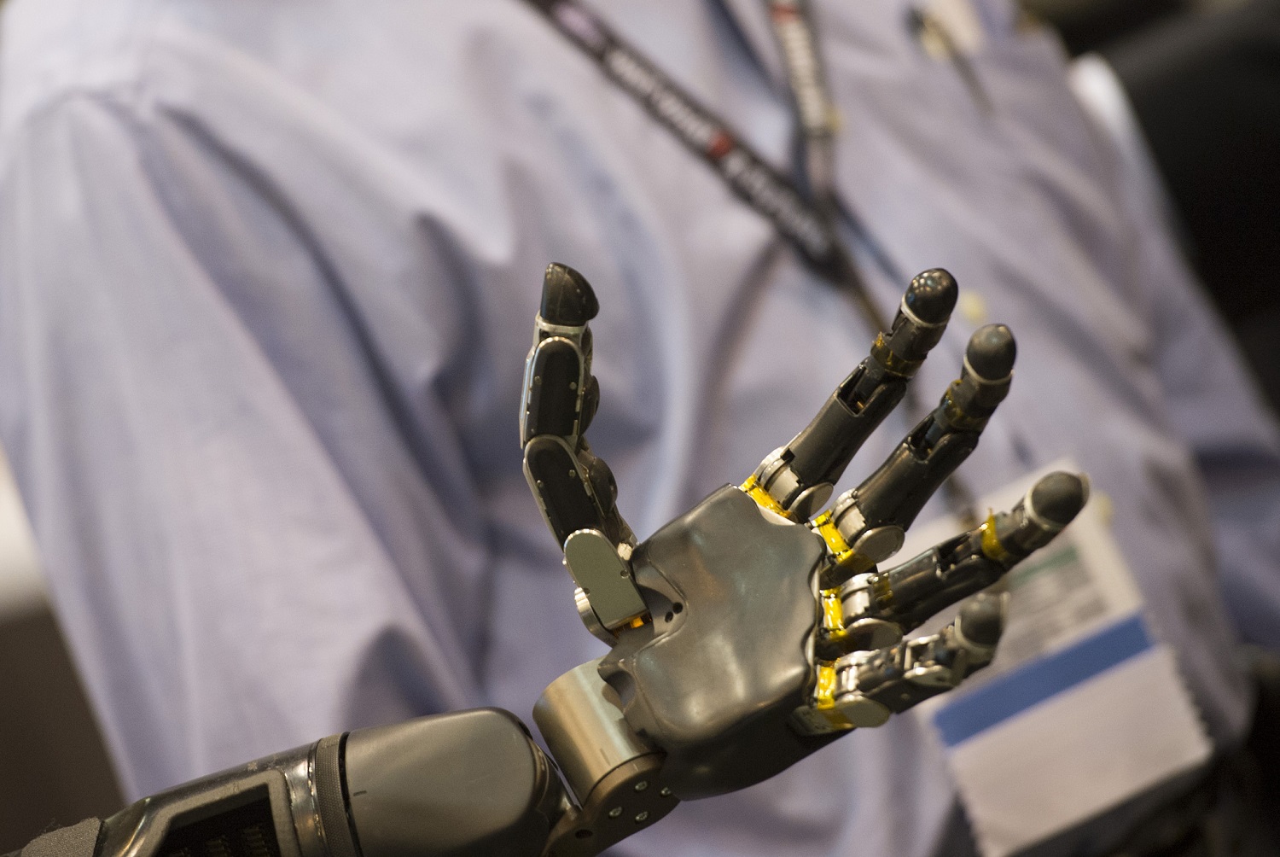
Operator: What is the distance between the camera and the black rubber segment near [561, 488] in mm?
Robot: Around 520 mm.
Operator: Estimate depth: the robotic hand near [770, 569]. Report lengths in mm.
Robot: The depth is 526 mm.
